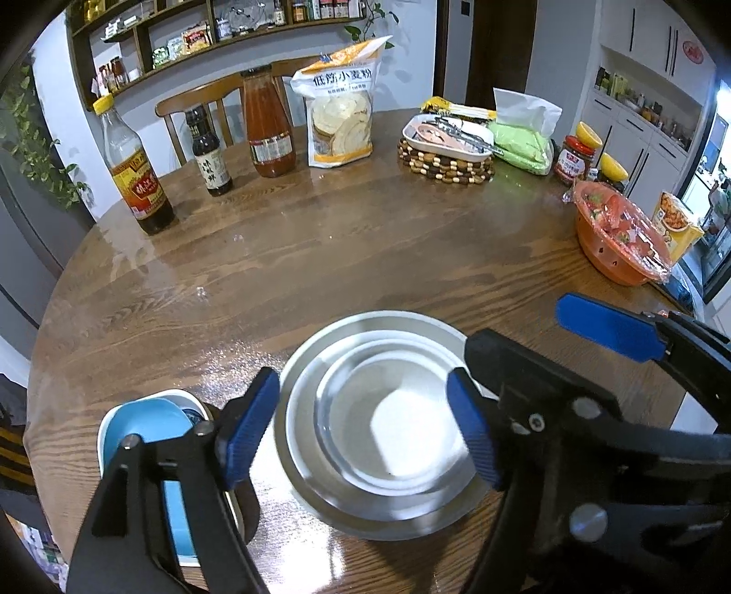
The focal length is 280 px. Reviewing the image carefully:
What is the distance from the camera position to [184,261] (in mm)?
301

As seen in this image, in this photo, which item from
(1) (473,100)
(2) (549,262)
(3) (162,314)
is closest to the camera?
(3) (162,314)

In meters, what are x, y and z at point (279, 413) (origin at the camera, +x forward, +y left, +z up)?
(0.147, 0.050, -0.066)

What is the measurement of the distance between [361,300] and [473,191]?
24.9cm

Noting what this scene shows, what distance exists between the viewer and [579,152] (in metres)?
0.333

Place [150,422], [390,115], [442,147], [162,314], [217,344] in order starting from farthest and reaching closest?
[390,115]
[442,147]
[162,314]
[217,344]
[150,422]

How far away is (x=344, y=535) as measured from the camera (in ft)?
0.471

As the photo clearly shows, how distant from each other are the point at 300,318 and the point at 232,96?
123.7 centimetres

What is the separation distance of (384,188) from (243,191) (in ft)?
0.715

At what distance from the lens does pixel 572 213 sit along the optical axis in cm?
34.7

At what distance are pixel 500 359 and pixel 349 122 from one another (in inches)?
15.78

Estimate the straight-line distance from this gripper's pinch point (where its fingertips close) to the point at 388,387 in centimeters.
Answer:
6.4

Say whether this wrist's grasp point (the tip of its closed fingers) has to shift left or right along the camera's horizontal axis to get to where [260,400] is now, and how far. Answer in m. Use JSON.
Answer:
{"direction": "left", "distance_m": 0.038}

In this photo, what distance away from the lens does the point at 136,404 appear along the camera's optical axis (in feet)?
0.537

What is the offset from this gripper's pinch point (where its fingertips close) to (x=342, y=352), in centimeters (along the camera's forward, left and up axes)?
(3.9, 1.5, 0.2)

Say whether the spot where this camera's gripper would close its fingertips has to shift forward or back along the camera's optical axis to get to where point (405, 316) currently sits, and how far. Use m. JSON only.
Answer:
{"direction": "forward", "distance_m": 0.051}

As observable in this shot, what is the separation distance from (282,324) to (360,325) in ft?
0.325

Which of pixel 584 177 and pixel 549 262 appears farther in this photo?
pixel 584 177

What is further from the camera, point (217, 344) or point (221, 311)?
point (221, 311)

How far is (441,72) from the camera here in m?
2.331

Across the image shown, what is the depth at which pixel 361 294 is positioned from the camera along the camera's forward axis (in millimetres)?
264

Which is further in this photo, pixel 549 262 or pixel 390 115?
pixel 390 115

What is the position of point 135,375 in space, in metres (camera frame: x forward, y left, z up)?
(0.212, 0.244, -0.081)

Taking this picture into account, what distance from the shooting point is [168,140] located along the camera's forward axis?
0.926m

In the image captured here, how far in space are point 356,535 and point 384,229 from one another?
294 mm

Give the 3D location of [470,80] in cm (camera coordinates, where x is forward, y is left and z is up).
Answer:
(246.5, -125.7, 264.6)

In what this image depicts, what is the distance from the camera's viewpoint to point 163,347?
9.13 inches
